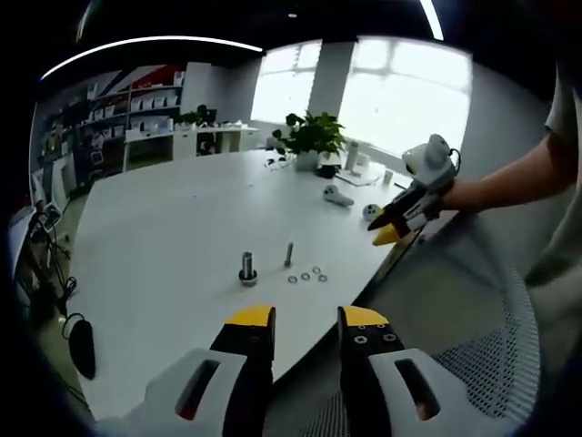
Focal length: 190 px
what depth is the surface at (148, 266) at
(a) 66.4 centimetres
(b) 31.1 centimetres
b
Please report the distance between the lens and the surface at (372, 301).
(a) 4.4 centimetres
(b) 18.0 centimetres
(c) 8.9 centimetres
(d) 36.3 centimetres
d
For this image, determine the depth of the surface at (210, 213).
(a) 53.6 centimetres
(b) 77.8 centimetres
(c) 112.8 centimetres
a
